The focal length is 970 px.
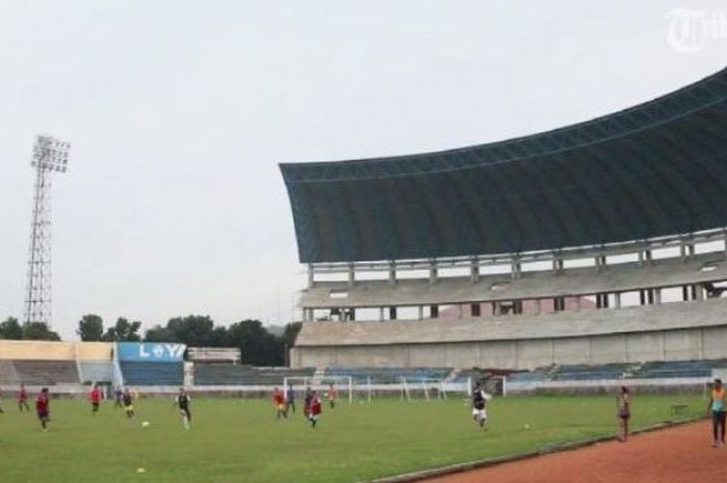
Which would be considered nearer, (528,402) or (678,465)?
(678,465)

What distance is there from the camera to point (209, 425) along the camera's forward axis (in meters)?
43.3

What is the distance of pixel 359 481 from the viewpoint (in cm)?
1952

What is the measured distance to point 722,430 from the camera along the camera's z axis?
27.0 meters

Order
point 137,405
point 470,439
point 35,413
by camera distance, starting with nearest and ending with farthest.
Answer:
point 470,439 < point 35,413 < point 137,405

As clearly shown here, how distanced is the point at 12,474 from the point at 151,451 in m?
6.41

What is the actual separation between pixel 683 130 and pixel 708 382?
946 inches

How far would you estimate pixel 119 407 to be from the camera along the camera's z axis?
220 feet

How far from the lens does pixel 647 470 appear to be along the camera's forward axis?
21.5m

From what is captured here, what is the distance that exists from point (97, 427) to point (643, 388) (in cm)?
3955

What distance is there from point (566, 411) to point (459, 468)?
1072 inches

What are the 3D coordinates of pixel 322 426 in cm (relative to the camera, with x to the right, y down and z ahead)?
(-174, 784, 4131)

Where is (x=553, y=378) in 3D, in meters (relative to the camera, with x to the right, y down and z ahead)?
(15.32, 11.08, 78.75)

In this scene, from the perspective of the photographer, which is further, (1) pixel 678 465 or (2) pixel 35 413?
(2) pixel 35 413

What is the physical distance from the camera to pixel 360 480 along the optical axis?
19.8 meters

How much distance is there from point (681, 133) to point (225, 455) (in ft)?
199

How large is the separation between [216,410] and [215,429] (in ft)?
65.9

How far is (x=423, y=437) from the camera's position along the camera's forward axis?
107 feet

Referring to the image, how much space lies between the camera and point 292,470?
882 inches

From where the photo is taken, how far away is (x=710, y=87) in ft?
233

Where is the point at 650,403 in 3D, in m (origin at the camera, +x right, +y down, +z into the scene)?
(15.99, 9.02, 54.25)

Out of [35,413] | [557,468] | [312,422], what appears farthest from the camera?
[35,413]

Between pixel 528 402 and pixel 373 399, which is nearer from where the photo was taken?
pixel 528 402
